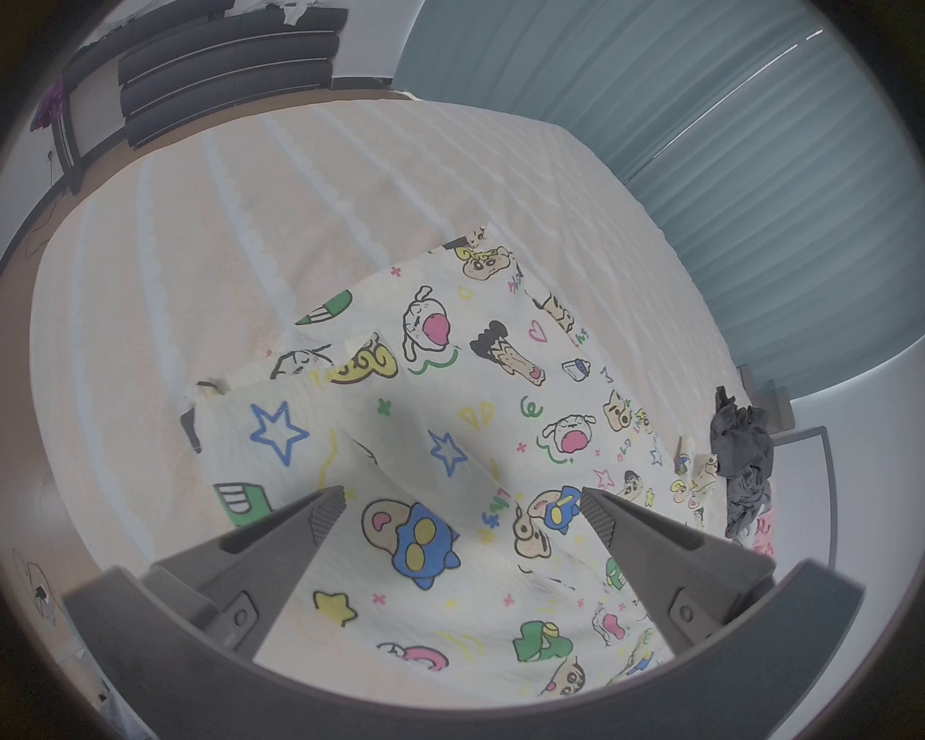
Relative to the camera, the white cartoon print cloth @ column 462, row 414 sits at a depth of 6.1 inches.
